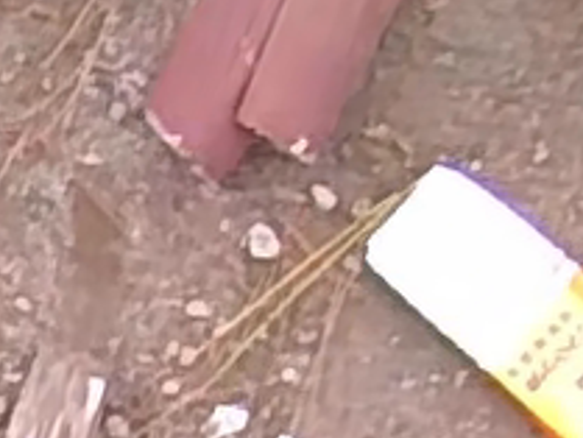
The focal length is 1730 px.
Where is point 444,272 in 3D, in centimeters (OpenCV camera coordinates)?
(5.4, 1.9, 62.5)

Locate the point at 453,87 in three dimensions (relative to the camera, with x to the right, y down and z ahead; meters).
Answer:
(0.058, -0.048, 0.636)

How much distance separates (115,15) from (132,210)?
7.3 centimetres

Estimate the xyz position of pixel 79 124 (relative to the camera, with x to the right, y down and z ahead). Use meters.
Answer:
(-0.079, -0.035, 0.639)

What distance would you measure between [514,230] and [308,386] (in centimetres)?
9.6

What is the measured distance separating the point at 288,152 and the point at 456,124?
6.6cm

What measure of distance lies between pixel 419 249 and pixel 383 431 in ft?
0.24

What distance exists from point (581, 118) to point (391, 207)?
0.08 metres

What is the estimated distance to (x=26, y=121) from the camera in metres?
0.64

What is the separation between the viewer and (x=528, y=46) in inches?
24.96

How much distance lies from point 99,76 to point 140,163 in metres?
0.04

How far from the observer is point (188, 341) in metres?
0.65

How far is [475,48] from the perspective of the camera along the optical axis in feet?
2.07

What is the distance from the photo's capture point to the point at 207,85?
0.61 metres

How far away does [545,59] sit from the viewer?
637 millimetres

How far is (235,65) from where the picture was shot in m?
0.61

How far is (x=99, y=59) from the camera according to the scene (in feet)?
2.09

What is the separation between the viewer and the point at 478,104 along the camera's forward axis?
0.64 m
